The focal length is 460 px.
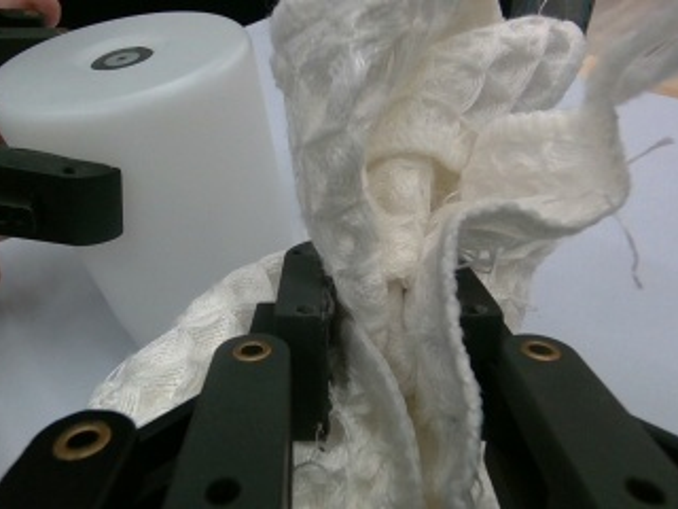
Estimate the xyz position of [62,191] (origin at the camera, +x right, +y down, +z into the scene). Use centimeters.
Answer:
(-7.2, -1.6, 11.8)

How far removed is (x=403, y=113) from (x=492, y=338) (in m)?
0.046

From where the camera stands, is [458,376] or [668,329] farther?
[668,329]

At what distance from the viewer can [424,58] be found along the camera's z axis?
90 millimetres

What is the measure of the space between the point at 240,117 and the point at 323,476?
0.111 metres

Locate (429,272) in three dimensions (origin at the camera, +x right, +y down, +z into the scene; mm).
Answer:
(16, 3, 83)

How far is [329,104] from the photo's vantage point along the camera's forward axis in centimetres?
8.0

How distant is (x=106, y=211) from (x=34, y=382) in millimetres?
125

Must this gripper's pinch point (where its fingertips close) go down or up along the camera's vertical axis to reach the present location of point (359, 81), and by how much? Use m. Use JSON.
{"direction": "up", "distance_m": 0.036}

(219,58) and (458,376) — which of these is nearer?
(458,376)

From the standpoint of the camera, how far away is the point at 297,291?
0.276 ft

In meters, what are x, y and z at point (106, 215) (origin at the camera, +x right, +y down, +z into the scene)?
(-0.066, -0.011, 0.129)

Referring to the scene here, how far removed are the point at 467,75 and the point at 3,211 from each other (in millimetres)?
117

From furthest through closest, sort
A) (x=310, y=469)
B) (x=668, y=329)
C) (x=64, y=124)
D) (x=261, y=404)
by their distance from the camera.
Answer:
1. (x=668, y=329)
2. (x=64, y=124)
3. (x=310, y=469)
4. (x=261, y=404)

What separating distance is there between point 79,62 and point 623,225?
0.812ft

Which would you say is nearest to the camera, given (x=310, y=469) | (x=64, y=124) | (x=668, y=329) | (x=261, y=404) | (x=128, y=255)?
(x=261, y=404)

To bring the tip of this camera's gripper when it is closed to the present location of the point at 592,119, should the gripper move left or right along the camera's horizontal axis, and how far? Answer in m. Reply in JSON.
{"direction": "right", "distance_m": 0.040}

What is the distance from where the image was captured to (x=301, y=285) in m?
0.086

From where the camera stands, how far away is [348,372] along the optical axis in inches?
3.43

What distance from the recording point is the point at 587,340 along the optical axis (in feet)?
0.636

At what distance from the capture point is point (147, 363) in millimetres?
85

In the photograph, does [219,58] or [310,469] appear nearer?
[310,469]

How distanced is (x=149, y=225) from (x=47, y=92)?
0.153ft

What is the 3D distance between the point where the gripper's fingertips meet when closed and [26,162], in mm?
93

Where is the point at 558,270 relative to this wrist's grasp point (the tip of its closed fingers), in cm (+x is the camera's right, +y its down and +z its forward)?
(9.8, 0.1, 11.0)

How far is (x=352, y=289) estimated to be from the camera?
0.280 feet

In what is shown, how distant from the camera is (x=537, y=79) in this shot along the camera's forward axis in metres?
0.094
